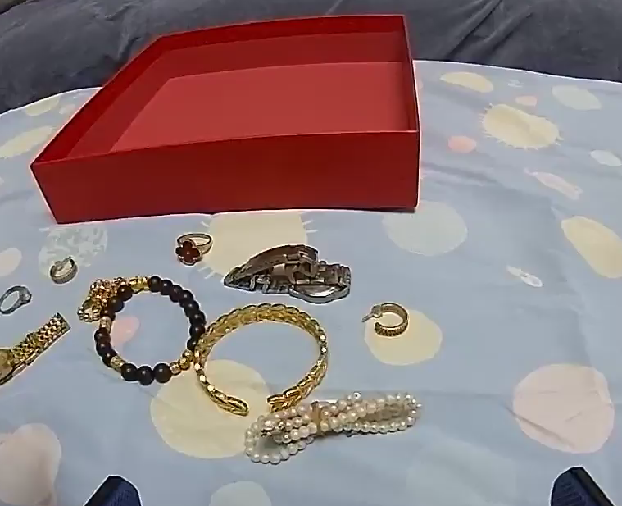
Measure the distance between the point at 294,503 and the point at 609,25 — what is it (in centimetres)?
96.2

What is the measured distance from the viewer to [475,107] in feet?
1.27

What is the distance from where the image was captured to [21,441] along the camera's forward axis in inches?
7.59

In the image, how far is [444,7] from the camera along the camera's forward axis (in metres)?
0.79

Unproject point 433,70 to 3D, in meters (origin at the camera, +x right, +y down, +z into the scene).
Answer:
(0.111, -0.174, 0.446)

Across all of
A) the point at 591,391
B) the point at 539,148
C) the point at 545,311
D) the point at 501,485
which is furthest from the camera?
the point at 539,148

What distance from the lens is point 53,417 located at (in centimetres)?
20.2

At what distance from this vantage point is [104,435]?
194 mm

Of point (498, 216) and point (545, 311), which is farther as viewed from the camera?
point (498, 216)

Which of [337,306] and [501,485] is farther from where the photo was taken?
[337,306]

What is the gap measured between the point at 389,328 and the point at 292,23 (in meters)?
0.34

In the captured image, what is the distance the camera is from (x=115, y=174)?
0.29m

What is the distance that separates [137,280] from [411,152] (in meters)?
0.16

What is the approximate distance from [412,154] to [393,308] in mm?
83

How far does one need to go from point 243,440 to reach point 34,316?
5.97 inches

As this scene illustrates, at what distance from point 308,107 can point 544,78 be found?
0.24 meters

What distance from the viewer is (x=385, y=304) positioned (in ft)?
0.77

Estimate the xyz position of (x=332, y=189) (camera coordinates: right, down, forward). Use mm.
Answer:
(12, -36, 281)

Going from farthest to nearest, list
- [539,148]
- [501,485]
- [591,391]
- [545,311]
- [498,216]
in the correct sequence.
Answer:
[539,148]
[498,216]
[545,311]
[591,391]
[501,485]

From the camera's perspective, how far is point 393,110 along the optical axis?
0.38m

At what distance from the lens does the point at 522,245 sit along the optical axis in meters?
0.26

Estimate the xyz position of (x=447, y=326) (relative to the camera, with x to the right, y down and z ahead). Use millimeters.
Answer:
(62, 33, 224)

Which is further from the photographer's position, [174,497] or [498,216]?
[498,216]
